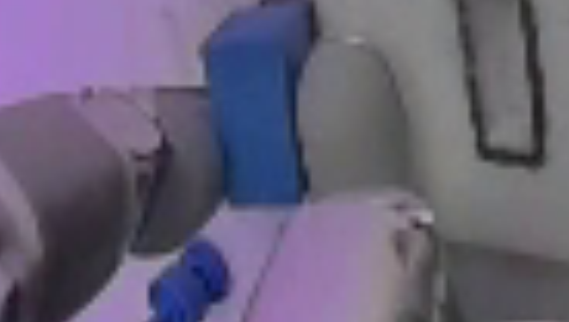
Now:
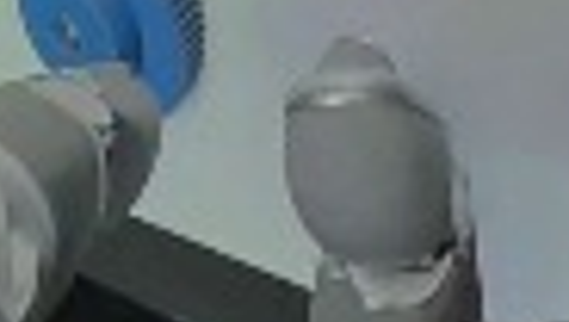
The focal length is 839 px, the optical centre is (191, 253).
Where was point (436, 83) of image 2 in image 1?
out of view
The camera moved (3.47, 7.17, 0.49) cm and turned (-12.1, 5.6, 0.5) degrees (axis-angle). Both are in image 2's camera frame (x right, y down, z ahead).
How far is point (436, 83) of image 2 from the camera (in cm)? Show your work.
In image 1: out of view, so can't triangulate
Estimated depth ≈ 17.9 cm
